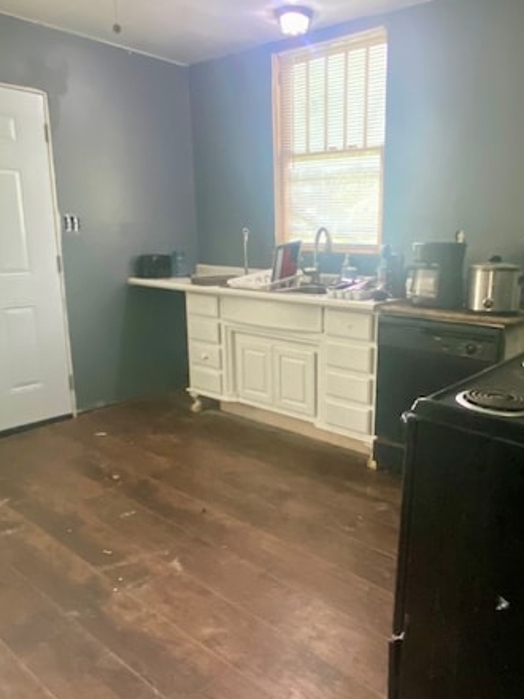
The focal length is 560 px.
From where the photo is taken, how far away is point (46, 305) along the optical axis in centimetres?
392

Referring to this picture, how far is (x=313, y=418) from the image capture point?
3375 mm

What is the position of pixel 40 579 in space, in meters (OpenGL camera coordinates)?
(-0.84, -0.89, -2.23)

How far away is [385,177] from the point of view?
345 centimetres

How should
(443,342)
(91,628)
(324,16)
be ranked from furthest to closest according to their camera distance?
(324,16), (443,342), (91,628)

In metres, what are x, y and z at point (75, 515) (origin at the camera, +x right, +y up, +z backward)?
(-0.86, -0.78, -2.71)

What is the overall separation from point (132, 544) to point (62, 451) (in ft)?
4.09

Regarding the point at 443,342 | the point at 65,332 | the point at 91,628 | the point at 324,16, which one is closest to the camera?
the point at 91,628

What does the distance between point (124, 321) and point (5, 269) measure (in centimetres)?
93

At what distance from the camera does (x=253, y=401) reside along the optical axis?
148 inches

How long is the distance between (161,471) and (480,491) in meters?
2.23

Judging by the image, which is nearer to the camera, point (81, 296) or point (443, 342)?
point (443, 342)

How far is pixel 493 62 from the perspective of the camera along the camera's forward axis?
288 cm

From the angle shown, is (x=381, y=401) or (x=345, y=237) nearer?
(x=381, y=401)

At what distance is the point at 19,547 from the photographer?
246cm

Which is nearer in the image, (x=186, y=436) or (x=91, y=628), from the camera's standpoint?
(x=91, y=628)

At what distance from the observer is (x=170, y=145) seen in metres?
4.50

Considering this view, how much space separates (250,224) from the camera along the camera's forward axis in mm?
4339

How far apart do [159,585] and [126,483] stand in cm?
94

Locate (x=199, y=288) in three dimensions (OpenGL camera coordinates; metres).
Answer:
(-0.40, 0.40, -3.83)

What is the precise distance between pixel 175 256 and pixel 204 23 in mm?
1600

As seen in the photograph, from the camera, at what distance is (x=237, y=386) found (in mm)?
3836

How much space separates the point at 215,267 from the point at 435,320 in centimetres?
240
